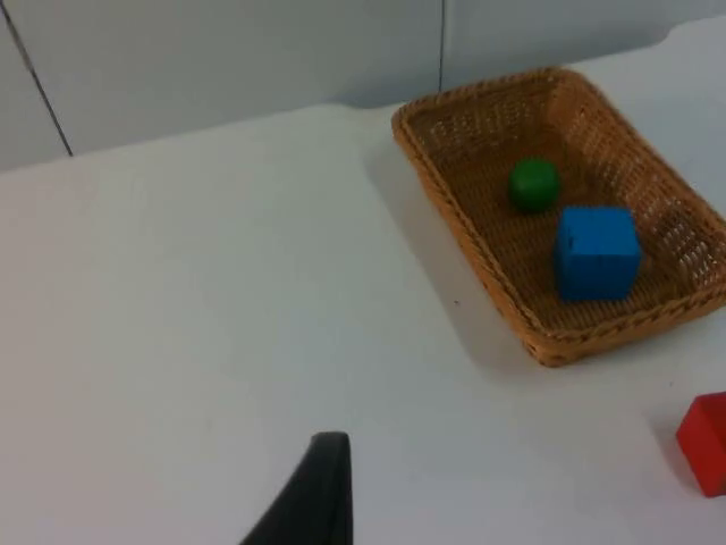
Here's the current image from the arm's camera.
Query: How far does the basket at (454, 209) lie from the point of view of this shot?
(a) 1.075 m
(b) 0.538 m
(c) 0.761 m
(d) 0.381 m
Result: b
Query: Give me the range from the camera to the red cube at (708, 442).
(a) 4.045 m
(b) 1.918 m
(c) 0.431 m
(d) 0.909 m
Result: c
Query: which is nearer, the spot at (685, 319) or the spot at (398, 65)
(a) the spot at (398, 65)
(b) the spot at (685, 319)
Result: b
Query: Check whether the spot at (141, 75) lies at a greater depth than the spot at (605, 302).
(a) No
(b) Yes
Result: b
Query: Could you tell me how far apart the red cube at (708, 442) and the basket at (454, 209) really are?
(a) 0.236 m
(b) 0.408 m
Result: a
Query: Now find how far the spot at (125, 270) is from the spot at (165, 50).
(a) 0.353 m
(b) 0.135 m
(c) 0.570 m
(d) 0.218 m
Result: d
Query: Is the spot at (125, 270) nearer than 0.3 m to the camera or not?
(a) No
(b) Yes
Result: a
